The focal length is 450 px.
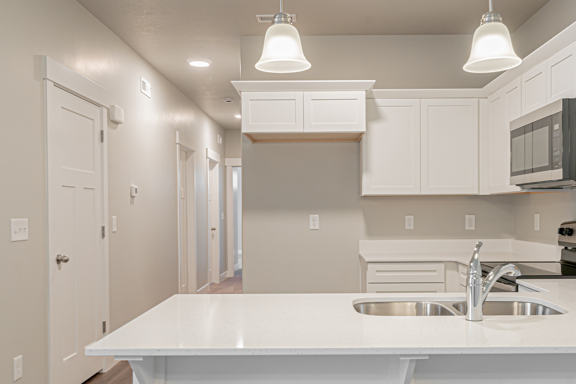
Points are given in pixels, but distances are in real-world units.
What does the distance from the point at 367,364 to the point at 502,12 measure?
9.82 ft

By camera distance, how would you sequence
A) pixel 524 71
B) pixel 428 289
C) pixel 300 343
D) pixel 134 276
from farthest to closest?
pixel 134 276 > pixel 428 289 > pixel 524 71 > pixel 300 343

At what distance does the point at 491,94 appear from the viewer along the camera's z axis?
326cm

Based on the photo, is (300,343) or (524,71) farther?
(524,71)

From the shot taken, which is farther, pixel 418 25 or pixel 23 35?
pixel 418 25

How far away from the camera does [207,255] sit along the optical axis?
7.39m

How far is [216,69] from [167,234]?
6.31ft

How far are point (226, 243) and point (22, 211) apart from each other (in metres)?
6.06

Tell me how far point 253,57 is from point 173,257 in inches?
107

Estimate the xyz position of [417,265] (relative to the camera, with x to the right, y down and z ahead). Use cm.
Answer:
(95, 54, 325)

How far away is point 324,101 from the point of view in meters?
3.29

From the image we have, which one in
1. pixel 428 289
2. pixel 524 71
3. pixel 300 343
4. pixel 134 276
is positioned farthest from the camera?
pixel 134 276

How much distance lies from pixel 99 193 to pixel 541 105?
3118 mm

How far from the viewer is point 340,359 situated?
146cm

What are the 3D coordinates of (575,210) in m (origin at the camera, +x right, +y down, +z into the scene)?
(1.80, 0.12, 2.72)

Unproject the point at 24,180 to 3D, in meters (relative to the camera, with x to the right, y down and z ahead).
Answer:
(-1.48, -0.06, 2.69)

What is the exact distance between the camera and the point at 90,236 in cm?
344

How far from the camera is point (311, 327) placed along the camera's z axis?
1.46 meters

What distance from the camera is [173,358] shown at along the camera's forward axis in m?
1.50

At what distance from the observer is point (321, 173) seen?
376 centimetres

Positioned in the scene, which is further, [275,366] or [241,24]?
[241,24]

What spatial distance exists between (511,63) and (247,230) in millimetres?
2462

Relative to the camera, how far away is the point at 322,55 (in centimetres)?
382
